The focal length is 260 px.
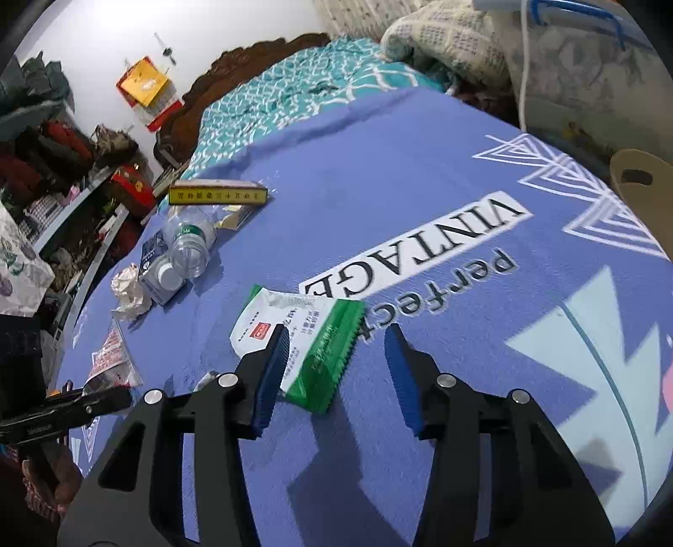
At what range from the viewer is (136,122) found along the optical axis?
4.731 ft

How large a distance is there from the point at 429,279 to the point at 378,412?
0.079 m

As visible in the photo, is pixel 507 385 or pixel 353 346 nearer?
pixel 507 385

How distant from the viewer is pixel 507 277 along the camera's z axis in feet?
0.398

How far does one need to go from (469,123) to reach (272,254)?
277mm

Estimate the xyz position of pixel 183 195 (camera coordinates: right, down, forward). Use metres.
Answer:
(-0.171, -0.084, 0.246)

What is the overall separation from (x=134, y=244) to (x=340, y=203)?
81.92 inches

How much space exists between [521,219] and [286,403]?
186 millimetres

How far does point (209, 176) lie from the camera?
0.485 metres

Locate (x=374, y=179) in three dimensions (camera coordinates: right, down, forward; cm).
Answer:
(3.8, -8.8, 23.8)

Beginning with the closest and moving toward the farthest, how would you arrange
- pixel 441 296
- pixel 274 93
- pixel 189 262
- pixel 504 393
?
pixel 504 393 < pixel 441 296 < pixel 189 262 < pixel 274 93

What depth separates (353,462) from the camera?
0.097m

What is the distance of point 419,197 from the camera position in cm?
19.4

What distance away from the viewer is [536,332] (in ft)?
0.317

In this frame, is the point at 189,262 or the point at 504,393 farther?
the point at 189,262

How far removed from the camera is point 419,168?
0.221 m

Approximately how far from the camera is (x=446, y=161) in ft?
0.701

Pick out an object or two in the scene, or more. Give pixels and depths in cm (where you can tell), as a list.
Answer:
- cluttered shelf (55, 168)
- green-and-white sachet (303, 337): 14.3 cm
- teal quilt (286, 97)
